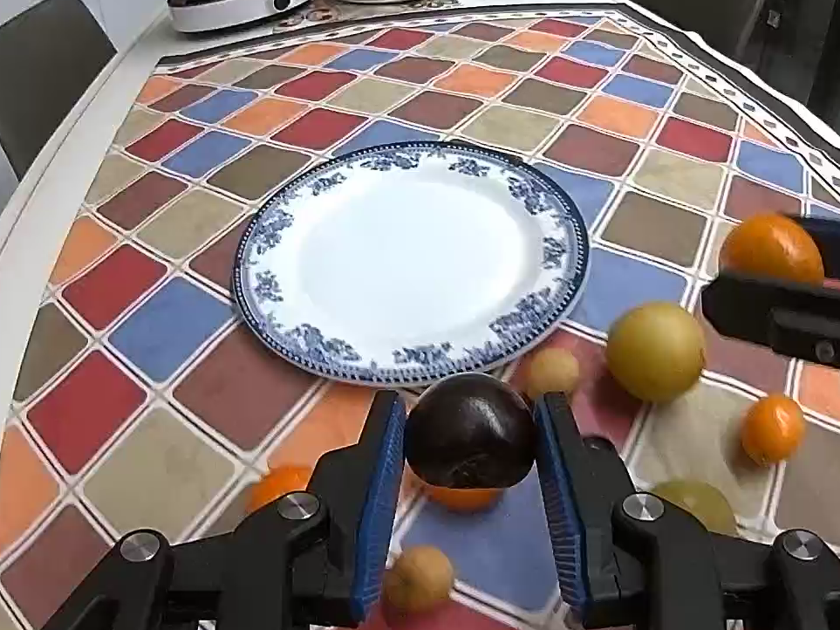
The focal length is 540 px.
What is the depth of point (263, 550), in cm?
6.8
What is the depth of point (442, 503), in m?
0.210
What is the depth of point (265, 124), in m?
0.467
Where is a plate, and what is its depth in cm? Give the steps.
Pixel: (395, 263)
Endpoints: (235, 263), (587, 263)
Size in the image = 587 - 235 = 352 px
True size ≈ 21.2 cm
Distance = focal length × true size / size in the image = 540 × 21.2 / 352 = 32.5 cm
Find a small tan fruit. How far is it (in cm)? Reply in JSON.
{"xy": [420, 581], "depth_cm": 17.2}
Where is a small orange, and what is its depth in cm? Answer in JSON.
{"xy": [773, 424], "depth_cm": 21.2}
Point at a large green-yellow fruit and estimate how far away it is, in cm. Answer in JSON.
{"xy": [657, 341], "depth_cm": 22.9}
